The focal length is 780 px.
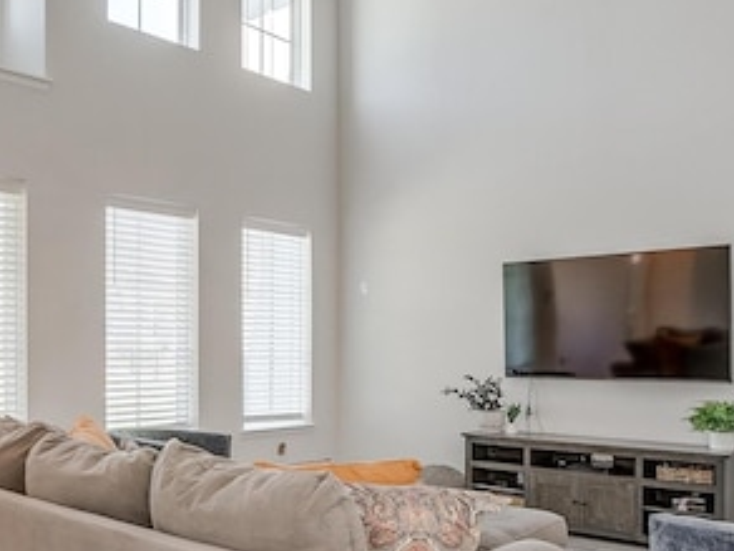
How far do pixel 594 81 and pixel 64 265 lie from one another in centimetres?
380

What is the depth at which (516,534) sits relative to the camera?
2.72 meters

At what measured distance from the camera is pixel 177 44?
5764 mm

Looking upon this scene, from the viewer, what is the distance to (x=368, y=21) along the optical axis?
7.09 metres

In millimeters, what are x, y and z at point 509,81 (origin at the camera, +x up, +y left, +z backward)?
(1389, -976, -6252)

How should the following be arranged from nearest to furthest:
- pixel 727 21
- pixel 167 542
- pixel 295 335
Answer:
pixel 167 542
pixel 727 21
pixel 295 335

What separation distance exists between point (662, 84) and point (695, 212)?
2.85ft

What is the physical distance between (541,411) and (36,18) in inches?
171

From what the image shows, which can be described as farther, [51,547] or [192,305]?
[192,305]

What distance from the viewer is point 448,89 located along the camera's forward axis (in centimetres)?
653

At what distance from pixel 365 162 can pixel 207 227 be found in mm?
1715

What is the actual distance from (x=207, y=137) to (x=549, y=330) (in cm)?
283

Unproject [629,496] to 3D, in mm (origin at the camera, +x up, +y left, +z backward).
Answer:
(-1369, -1559, -5046)

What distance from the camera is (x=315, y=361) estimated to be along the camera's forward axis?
6.74 metres

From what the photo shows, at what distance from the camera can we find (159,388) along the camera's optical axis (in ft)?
17.8

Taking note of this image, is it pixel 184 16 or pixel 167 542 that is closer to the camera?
pixel 167 542

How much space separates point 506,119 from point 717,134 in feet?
4.57

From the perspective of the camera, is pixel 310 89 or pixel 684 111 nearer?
pixel 684 111

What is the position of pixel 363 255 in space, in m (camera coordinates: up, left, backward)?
(0.16, 0.07, -6.90)

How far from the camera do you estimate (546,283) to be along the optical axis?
5828mm

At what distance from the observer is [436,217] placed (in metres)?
6.51

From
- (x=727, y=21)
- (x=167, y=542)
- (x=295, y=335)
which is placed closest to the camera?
(x=167, y=542)

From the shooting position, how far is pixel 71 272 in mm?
4805
